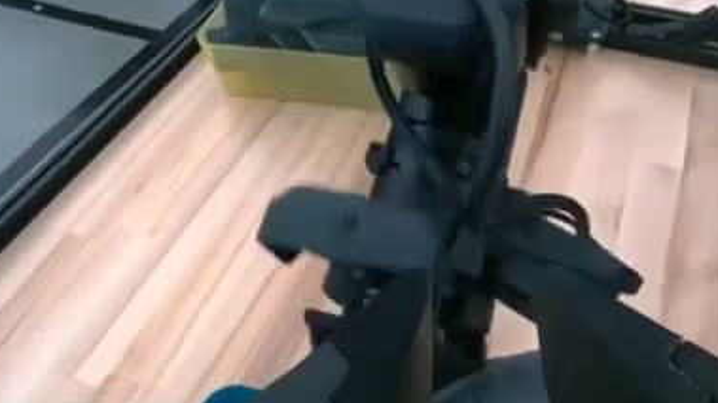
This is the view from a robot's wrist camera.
Find the depth of pixel x=694, y=156. Tell me briefly. -> I'd estimate 548 millimetres.
Find the depth of pixel x=21, y=6. Tell me briefly. -> I'd estimate 2602 millimetres.
Find the depth of pixel x=86, y=243. Tell me briefly. -> I'd estimate 548 millimetres.
Find the depth of pixel x=616, y=38. Tell me briefly. -> I'd estimate 655 millimetres.
Find the depth of pixel x=107, y=65. Tell me briefly. -> I'd estimate 2303 millimetres.
Find the depth of pixel x=457, y=284. Tell me briefly. -> I'd estimate 243 millimetres.
